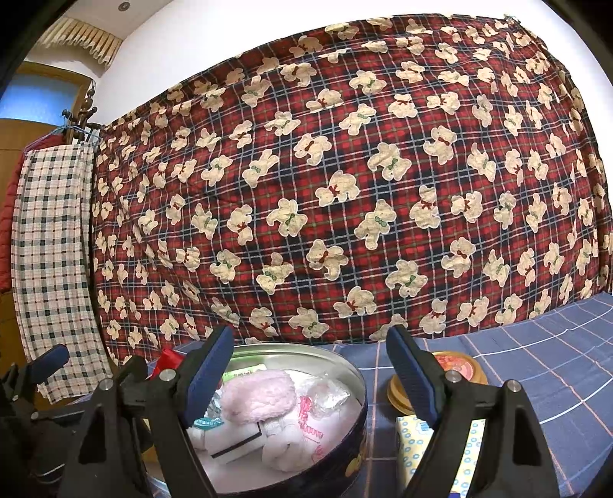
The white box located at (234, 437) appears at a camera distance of 16.2 cm.
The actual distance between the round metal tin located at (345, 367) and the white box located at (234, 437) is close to 14.9 cm.
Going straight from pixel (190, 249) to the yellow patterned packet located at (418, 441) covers 52.2 cm.
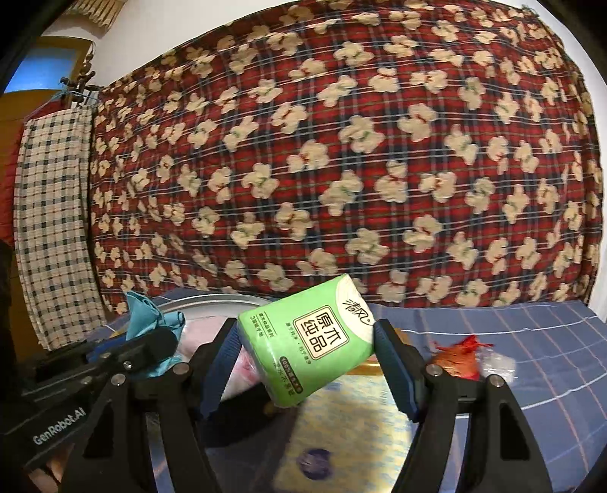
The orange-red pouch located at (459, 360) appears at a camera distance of 22.4 cm.
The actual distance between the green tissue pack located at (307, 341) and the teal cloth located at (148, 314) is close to 9.6 cm.
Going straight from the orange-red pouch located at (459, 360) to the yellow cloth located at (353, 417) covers 16.9 cm.
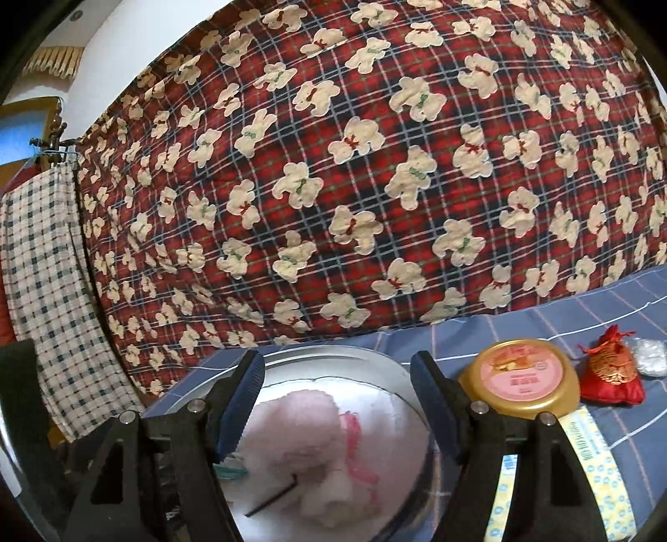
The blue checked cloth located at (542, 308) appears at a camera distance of 30.7 cm.
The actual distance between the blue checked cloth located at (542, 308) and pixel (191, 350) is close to 75.6 cm.
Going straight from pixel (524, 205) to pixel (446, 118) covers 16.5 cm.
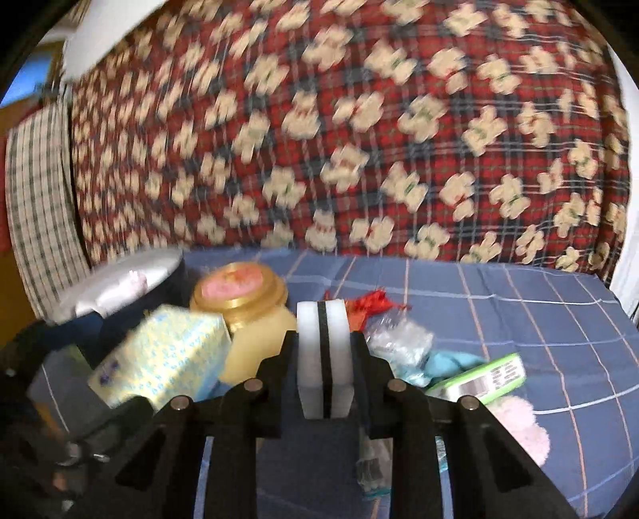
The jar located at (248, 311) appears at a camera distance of 23.4 cm.
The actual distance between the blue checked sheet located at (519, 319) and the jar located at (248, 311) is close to 32.0 cm.
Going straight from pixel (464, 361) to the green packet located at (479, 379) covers 5.9 cm.
